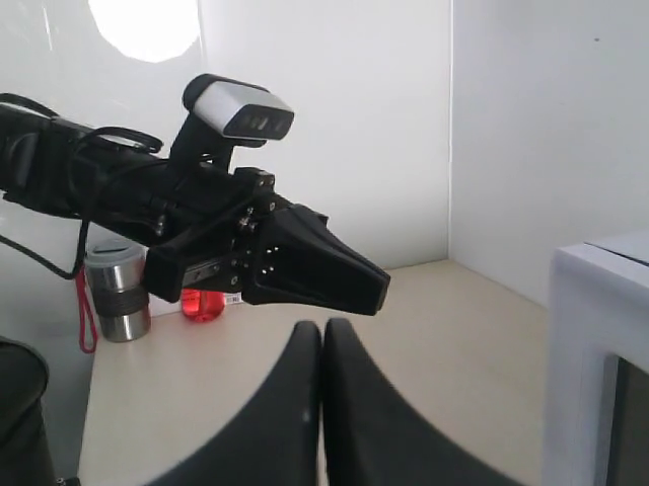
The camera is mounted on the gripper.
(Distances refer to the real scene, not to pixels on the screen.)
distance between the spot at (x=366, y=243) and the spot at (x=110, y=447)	57.1 centimeters
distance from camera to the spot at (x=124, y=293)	77.8 centimeters
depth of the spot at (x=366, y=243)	98.4 centimeters
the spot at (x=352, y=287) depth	31.5 centimeters
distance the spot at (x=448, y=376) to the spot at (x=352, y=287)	40.0 centimeters
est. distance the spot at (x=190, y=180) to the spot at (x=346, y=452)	28.1 centimeters
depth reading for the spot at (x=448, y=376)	65.2 centimeters
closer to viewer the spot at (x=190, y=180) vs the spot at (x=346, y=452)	The spot at (x=346, y=452)
